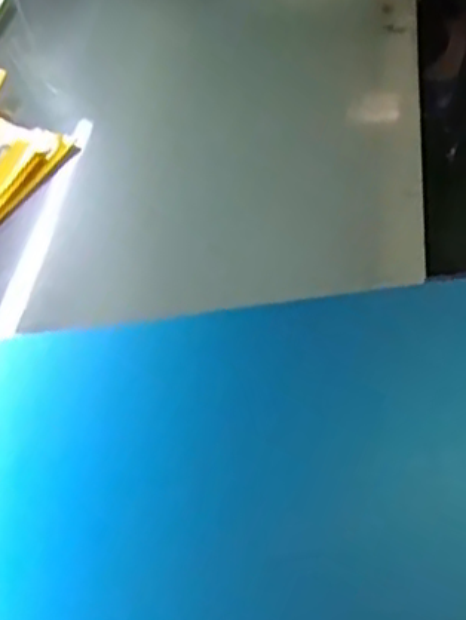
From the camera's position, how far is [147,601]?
20.92 inches

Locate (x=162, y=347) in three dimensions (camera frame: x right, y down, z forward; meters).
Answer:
(-0.048, 0.026, 0.633)

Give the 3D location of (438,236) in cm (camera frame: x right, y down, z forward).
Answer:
(50.1, -17.9, 219.3)

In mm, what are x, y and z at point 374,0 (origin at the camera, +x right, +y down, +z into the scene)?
(147, -321, 937)

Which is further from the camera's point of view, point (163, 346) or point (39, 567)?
point (163, 346)

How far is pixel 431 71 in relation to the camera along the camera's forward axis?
1903 mm

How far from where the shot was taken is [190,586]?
531mm

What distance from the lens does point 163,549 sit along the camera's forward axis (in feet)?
1.80

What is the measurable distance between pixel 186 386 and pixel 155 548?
11.0 cm

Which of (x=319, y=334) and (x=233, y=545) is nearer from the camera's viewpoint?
(x=233, y=545)

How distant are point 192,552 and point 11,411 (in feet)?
0.54

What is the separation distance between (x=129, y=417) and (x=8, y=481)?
84 millimetres

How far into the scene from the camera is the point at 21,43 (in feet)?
4.03

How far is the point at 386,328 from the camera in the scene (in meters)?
0.60

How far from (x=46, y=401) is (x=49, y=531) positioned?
94mm

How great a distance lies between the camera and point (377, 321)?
61.2cm

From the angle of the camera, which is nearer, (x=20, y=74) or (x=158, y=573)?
(x=158, y=573)

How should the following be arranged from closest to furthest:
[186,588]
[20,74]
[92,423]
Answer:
1. [186,588]
2. [92,423]
3. [20,74]

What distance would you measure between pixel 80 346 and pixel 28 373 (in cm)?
3.9

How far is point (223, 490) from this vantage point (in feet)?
1.84

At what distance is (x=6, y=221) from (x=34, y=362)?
182 millimetres

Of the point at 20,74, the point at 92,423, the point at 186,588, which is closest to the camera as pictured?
the point at 186,588

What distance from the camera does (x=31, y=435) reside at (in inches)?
23.91
